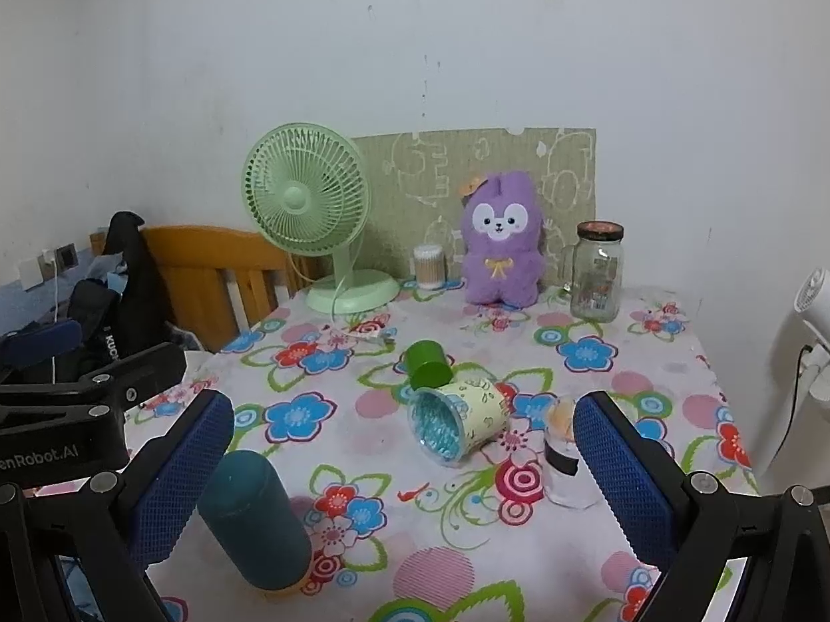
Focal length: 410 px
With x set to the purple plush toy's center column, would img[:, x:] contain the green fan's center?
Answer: no
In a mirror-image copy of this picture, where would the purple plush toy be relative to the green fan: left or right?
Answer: left
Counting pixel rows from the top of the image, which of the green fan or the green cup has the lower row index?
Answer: the green fan
